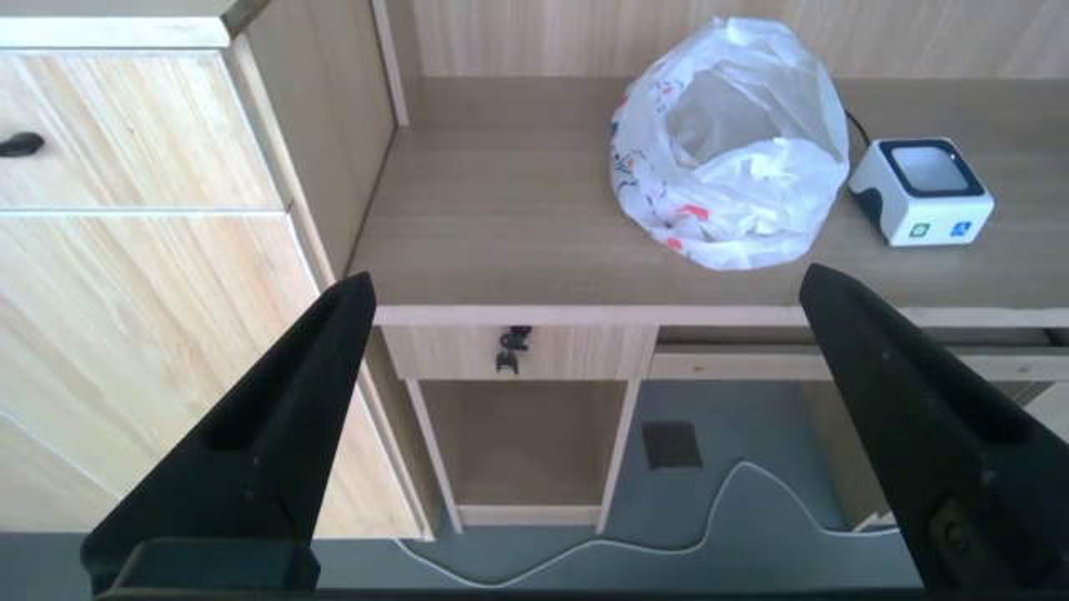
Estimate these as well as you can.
Prompt: Width across the bag, please. Roughly is fine. Spell it out.
Response: Two hundred fifty-two millimetres

